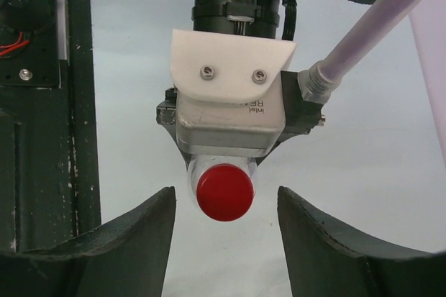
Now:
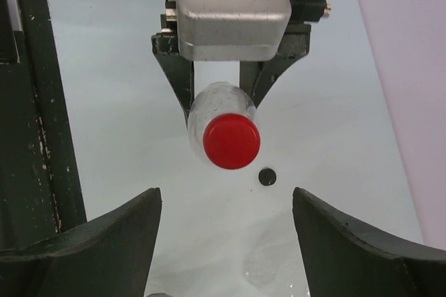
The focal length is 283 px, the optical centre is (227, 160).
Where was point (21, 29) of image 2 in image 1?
[66, 58]
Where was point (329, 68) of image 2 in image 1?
[370, 100]
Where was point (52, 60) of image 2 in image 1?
[89, 85]
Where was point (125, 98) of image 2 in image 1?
[152, 123]
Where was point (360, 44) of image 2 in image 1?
[409, 75]
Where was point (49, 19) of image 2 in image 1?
[91, 49]
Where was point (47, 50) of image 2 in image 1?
[86, 76]
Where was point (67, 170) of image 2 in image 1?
[91, 188]
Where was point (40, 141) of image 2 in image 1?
[69, 160]
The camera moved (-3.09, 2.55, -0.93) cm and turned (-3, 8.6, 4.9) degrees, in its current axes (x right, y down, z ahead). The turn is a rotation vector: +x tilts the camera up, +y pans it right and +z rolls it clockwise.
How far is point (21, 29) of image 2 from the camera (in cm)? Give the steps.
Same point in image 1: (66, 58)
Lens distortion: small
Corrected for the turn = (66, 58) rotated by (3, -8.6, -4.9) degrees = (-11, 47)
Disparity in x = -11 - 21 = -32 px
Pixels from centre = -11 - 227 = -238 px
Depth = (focal length * move right - pixels from centre * move ahead) / disparity = (283 * (-3.09) - (-238) * (-0.93)) / (-32) = (-874.47 - 221.34) / (-32) = -1095.81 / (-32) = 34.2 cm
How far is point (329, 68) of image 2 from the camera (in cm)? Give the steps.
Same point in image 1: (370, 100)
Lens distortion: small
Corrected for the turn = (370, 100) rotated by (3, -8.6, -4.9) degrees = (316, 79)
Disparity in x = 316 - 329 = -13 px
Pixels from centre = 316 - 227 = 89 px
Depth = (focal length * move right - pixels from centre * move ahead) / disparity = (283 * (-3.09) - 89 * (-0.93)) / (-13) = (-874.47 - (-82.77)) / (-13) = -791.7 / (-13) = 60.9 cm
